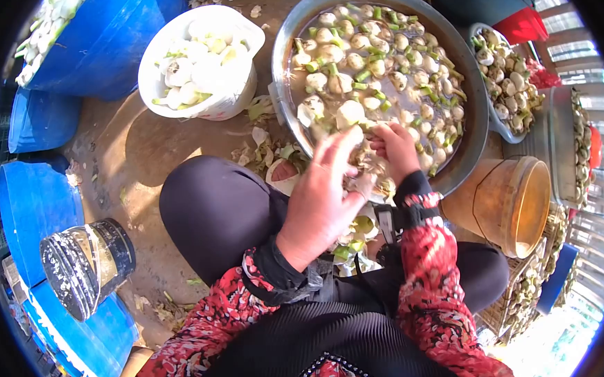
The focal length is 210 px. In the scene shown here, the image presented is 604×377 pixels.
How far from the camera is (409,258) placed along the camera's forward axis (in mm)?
287

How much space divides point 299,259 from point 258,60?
0.614 metres

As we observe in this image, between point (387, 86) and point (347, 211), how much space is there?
410mm

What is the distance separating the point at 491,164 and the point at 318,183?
25.29 inches

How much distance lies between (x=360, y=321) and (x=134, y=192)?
78.5 cm

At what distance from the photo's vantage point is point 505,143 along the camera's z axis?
0.639m

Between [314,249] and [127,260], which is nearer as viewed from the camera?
[314,249]

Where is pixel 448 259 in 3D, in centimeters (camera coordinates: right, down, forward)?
(22.4, 10.8, 25.5)

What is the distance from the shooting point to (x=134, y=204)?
0.596 meters

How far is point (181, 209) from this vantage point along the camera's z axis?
0.708 feet

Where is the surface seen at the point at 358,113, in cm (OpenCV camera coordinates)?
(11.4, -15.1, 40.0)

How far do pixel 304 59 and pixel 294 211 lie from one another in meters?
0.391

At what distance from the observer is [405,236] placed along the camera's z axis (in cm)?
31.0

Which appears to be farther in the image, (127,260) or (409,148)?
(127,260)

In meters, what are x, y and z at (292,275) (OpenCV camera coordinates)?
(-0.011, 0.094, 0.218)

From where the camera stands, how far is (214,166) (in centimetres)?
23.1

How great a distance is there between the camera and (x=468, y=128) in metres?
0.476

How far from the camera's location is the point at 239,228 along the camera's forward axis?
0.231 meters

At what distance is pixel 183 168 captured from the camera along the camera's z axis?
0.217 m

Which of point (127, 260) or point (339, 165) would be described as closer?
point (339, 165)

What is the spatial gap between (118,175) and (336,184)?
80.6 centimetres

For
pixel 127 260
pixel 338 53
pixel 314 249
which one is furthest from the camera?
pixel 127 260

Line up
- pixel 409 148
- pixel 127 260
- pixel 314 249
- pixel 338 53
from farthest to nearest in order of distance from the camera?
pixel 127 260 > pixel 338 53 > pixel 409 148 > pixel 314 249
